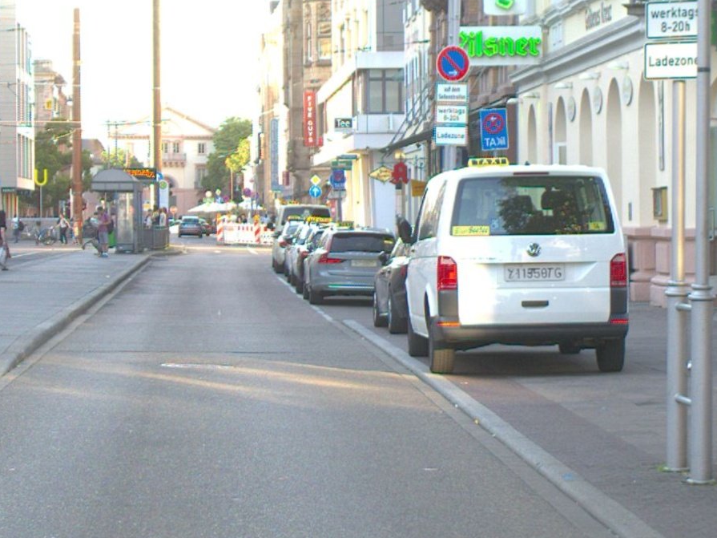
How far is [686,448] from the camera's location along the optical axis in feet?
58.1

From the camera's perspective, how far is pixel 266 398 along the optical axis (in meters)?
22.3

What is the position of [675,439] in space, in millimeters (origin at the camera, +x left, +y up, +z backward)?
(-2121, -1134, -18499)

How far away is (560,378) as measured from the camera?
25018 mm

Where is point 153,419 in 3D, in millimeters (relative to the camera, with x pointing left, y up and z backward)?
(1494, -1092, -19968)

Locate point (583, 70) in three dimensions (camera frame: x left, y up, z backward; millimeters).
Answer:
(-4508, 3958, -55183)

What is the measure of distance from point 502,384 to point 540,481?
7928 mm

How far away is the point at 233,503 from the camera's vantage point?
571 inches

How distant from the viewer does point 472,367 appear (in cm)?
2631

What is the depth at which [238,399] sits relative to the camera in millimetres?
21892

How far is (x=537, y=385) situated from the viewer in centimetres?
2383

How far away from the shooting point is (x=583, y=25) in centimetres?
5463

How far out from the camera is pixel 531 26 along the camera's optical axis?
5648 centimetres
